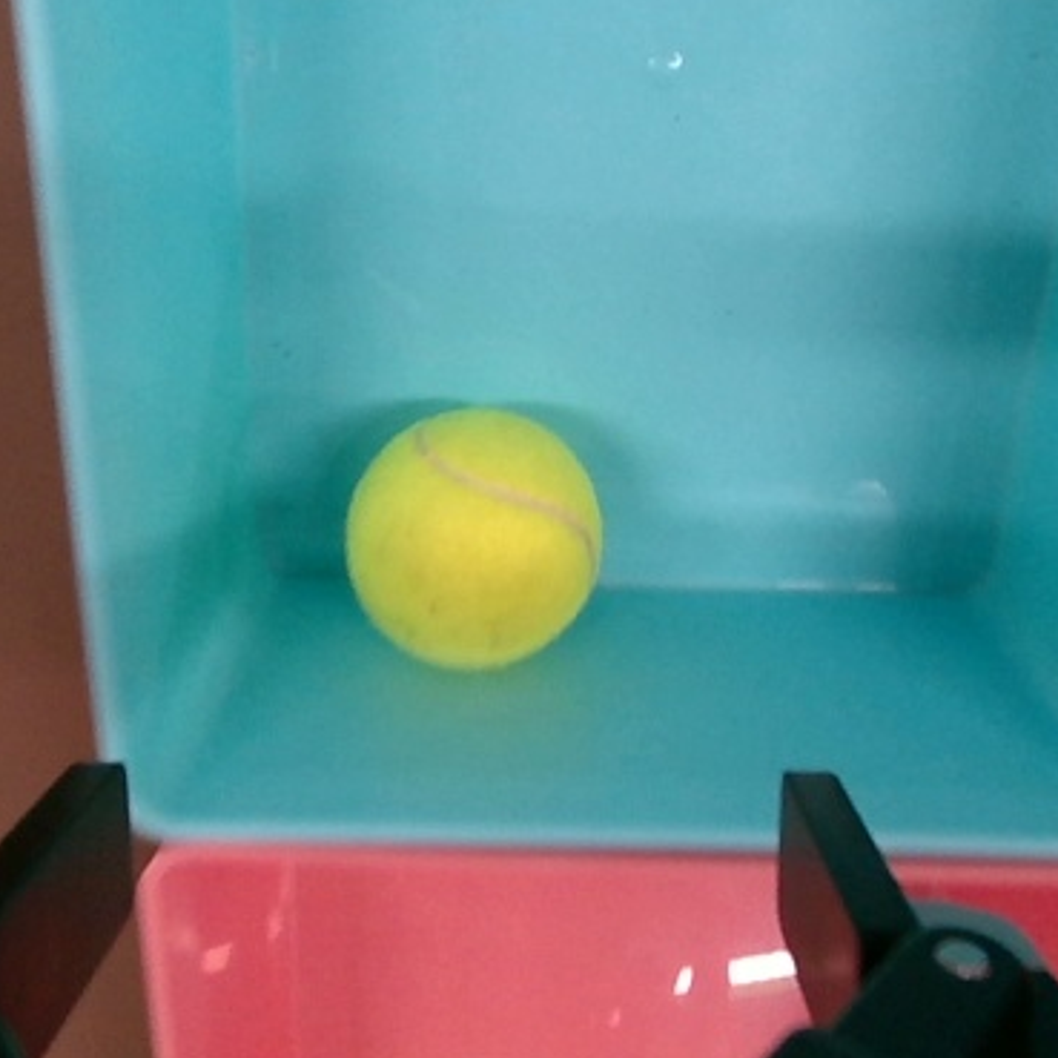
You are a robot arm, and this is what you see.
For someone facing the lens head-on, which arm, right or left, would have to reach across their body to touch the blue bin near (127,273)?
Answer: Left
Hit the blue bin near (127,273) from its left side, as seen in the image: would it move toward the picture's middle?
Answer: Yes
